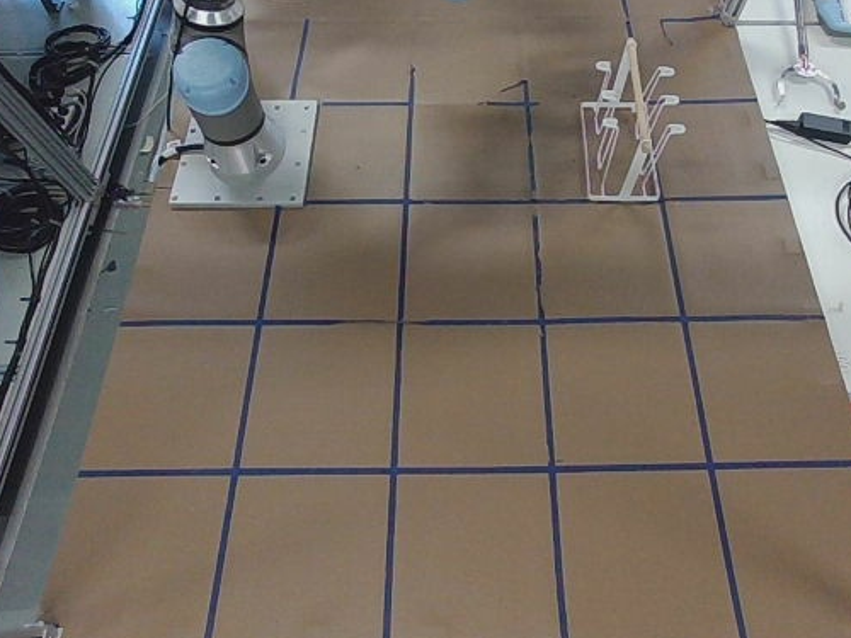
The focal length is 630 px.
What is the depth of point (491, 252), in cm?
112.5
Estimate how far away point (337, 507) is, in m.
0.92
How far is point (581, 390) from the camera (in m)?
1.00
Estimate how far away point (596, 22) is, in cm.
140.5
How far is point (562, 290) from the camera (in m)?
1.09
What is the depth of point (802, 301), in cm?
106.8
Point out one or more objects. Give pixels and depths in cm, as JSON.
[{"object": "white wire cup rack", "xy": [623, 145], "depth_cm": 123.2}, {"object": "black power adapter", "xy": [834, 128], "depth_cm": 133.6}, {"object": "wooden rack dowel", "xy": [644, 133], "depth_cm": 102.1}]
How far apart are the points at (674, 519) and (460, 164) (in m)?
0.70
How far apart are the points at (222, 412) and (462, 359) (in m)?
0.39
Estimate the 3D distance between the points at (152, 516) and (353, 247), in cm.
51.1
